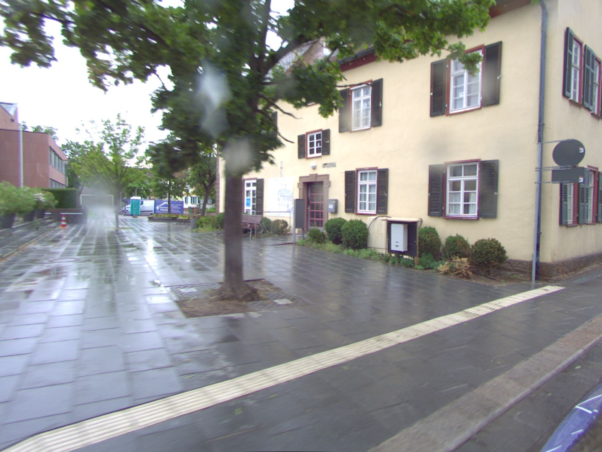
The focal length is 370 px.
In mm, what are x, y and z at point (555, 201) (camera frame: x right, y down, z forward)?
(6056, -565, 9122)

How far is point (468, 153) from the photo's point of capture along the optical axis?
419 inches

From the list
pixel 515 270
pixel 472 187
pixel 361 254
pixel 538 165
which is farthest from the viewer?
pixel 472 187

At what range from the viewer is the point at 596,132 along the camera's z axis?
11187mm

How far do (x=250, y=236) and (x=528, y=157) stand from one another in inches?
400

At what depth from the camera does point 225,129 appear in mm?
4954

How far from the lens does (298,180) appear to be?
643 inches

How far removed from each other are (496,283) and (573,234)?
11.2 feet

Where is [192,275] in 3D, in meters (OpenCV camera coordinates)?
(-2.22, 0.97, 7.58)

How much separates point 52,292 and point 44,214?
22649mm

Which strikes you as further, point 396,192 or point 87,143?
point 87,143

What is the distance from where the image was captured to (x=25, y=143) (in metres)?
34.5

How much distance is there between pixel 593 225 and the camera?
443 inches

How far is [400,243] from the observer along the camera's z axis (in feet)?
33.4

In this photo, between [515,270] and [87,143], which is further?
[87,143]

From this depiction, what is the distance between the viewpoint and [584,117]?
10216 millimetres

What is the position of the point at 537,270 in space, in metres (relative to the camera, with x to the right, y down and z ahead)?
(5.50, 1.00, 8.92)

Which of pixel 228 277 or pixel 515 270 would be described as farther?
pixel 515 270

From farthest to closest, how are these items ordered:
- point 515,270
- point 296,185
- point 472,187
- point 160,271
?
point 296,185 → point 472,187 → point 515,270 → point 160,271

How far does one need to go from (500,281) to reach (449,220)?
9.13 ft

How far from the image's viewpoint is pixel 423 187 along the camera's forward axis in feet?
38.4

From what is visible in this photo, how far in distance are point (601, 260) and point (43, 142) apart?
139 feet

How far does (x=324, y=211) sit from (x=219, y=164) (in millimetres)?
9508
